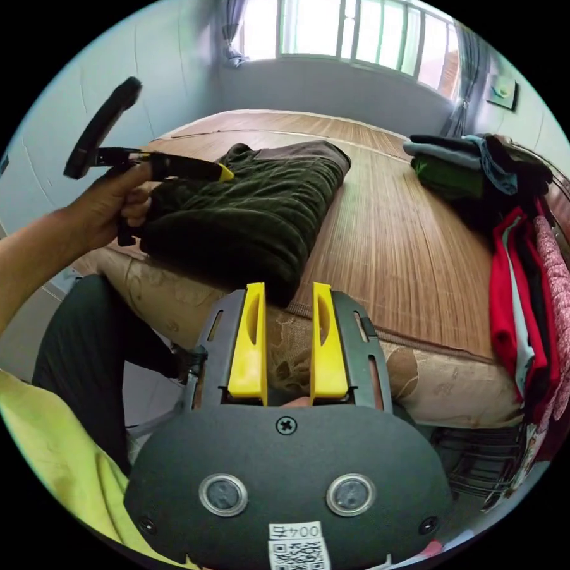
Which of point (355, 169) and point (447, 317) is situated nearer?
point (447, 317)

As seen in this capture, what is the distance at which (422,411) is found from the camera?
0.171m

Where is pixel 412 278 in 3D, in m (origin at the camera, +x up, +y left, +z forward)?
(0.012, -0.211, 0.246)

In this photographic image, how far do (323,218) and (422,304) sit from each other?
21.3 centimetres

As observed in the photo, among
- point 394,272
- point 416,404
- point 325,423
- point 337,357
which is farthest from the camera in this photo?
point 394,272

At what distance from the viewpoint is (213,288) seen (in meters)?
0.233

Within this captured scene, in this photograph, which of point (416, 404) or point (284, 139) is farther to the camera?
point (284, 139)

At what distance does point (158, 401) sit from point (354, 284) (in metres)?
0.915

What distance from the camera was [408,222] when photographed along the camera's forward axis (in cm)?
32.4

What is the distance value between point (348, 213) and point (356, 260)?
12.4 centimetres

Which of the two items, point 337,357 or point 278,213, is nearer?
point 337,357

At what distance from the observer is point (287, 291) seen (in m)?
0.199

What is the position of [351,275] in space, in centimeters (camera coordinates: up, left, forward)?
(1.5, -9.6, 24.5)

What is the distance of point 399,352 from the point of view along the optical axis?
18.7 cm

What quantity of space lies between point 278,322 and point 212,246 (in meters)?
0.121

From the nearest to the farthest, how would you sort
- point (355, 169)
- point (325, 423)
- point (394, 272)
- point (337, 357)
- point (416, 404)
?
point (325, 423), point (337, 357), point (416, 404), point (394, 272), point (355, 169)

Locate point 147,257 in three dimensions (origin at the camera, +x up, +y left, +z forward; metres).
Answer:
(0.052, 0.249, 0.262)

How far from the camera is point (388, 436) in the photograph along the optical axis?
36 mm

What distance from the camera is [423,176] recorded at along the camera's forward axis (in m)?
0.421

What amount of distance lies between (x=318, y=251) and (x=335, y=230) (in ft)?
0.205

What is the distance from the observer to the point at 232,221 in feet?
0.636

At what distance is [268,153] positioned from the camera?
0.332 m
